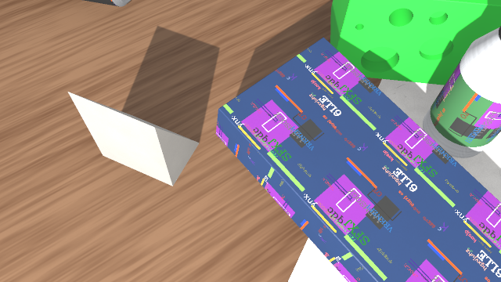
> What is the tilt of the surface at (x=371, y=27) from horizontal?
~90 degrees.
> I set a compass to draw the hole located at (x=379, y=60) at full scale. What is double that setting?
~2.8 cm.
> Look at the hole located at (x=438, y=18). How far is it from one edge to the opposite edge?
~1.1 cm.
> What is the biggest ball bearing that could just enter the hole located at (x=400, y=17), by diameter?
~1.6 cm.
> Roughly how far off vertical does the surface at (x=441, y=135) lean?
~1 degree.
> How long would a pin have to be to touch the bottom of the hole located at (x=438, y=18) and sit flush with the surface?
~0.7 cm.
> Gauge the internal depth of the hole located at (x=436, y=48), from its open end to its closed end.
~0.5 cm.
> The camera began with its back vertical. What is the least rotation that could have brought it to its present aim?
~58 degrees.
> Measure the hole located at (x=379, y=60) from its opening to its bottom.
~1.1 cm.
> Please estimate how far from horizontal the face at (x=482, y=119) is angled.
~90 degrees.
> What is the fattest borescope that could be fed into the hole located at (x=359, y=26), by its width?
~0.6 cm.
